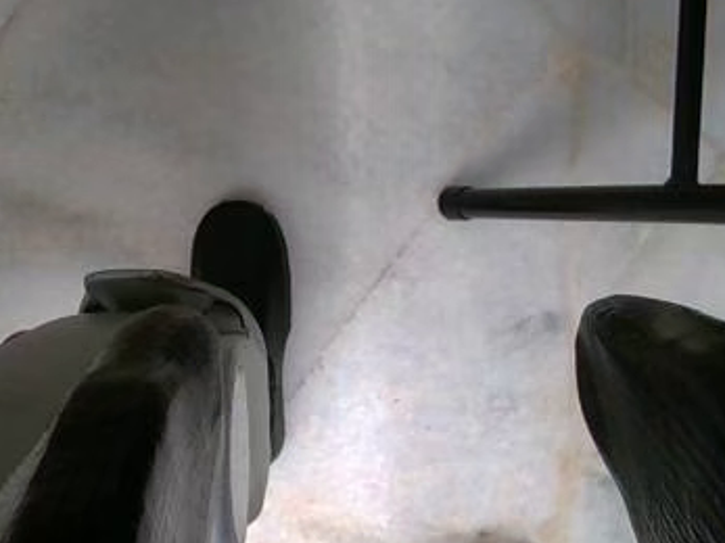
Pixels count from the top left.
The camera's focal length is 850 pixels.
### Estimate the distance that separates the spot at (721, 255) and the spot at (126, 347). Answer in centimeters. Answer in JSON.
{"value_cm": 64.5}

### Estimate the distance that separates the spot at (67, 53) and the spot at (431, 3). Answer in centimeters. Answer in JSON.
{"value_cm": 26.7}

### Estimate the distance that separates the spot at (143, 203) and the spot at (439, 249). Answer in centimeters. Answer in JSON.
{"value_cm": 22.3}

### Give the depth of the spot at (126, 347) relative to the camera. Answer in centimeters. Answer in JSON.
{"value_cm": 8.3}

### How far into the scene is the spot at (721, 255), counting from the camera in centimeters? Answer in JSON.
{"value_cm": 65.7}

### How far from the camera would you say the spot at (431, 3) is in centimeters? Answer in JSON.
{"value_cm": 61.9}

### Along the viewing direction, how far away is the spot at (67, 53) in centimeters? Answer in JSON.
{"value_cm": 60.4}

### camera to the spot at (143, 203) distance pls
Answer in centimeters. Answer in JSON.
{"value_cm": 61.9}

